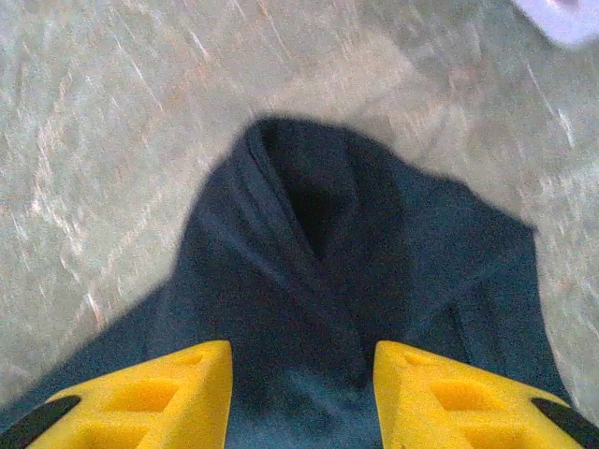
Question: At what distance from the camera does the point at (579,296) appear, in m? Round it.
Answer: 0.13

Question: From where this photo was taken, how far away is the point at (406,253), in m? Round it.
Answer: 0.12

Question: Who is nearer to the camera, the point at (84,41) or the point at (376,356)?
Answer: point at (376,356)

Question: how far is the point at (579,296) from the point at (376,356) in real life
(in m) Round it.
Answer: 0.09

Question: Depth reading at the point at (7,178), in m? Round it.
Answer: 0.15

Question: How far into the scene is the point at (409,383), counting from the camera, in m? Round it.
Answer: 0.07

Question: Give me the range from the camera to the point at (199,41). (in m) Round it.
Answer: 0.13

